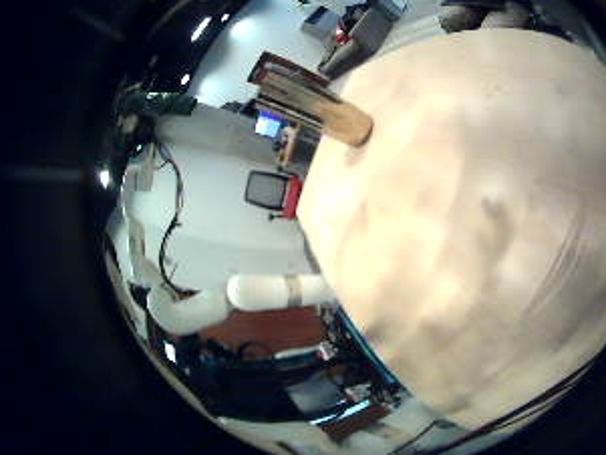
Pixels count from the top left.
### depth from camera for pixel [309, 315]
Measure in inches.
about 66.2in

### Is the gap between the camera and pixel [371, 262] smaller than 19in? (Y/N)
Y

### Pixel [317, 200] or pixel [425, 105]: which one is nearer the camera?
pixel [425, 105]

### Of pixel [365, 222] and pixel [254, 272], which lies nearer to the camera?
pixel [365, 222]

